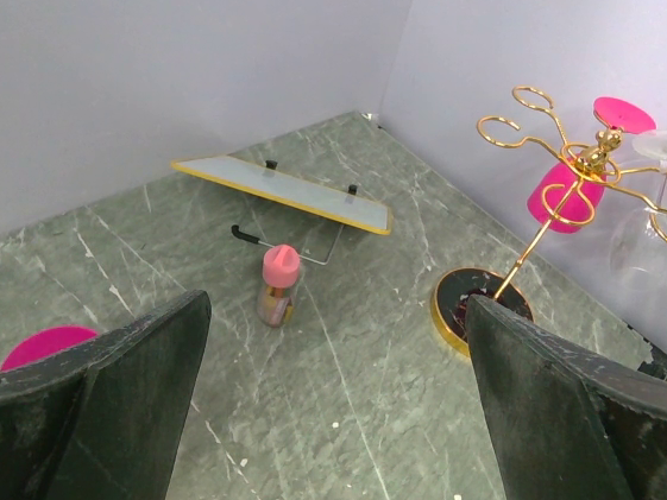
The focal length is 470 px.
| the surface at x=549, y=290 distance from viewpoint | 754 mm. |
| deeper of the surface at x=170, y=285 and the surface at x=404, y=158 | The surface at x=404, y=158. |
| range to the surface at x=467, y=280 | 709 mm. |
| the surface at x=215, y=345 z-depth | 590 mm. |
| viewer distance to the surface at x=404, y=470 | 530 mm. |
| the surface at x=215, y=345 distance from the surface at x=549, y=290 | 531 mm. |
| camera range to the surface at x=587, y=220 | 590 mm. |
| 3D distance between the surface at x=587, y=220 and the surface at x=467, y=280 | 191 mm. |
